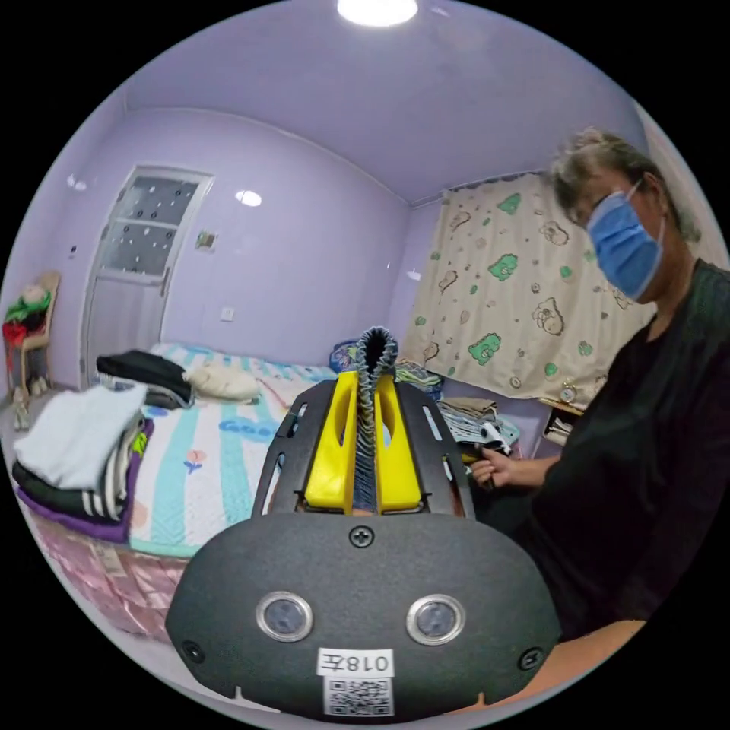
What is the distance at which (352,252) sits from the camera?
98.81 inches

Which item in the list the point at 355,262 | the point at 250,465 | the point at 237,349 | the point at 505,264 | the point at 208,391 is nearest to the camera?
the point at 250,465

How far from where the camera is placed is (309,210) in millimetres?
2037

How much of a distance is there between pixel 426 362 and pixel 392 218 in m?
2.22

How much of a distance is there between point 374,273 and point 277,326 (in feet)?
4.93

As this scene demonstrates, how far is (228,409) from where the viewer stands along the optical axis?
2.872ft

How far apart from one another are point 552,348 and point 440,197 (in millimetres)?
2588

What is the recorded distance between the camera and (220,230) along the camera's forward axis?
1.59 m

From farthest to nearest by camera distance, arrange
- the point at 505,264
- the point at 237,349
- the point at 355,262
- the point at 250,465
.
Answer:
the point at 355,262 > the point at 237,349 > the point at 505,264 > the point at 250,465

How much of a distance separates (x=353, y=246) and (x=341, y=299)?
725 millimetres

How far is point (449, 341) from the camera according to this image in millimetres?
2089

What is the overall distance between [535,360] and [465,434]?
879 mm

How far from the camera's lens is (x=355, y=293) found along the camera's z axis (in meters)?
2.70

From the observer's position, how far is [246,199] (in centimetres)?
161.2

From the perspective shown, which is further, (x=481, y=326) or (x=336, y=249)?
(x=336, y=249)

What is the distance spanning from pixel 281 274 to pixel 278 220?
642 mm

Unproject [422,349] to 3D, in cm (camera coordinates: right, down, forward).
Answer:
(62.7, -26.3, 239.7)

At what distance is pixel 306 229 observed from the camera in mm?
2098

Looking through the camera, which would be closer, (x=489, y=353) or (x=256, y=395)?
(x=256, y=395)

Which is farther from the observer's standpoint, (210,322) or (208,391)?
(210,322)

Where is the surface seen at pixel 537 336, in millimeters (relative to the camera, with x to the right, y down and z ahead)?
(1403, -296, 1427)

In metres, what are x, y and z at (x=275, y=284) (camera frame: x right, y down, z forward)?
(-1.006, -0.962, 2.096)

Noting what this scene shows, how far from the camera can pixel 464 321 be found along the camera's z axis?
6.430 ft
